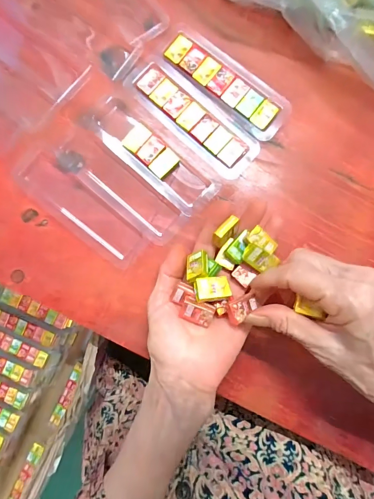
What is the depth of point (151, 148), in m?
0.290
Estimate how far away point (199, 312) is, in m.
0.239
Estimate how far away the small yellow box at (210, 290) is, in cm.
23.9
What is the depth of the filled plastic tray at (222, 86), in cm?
30.3
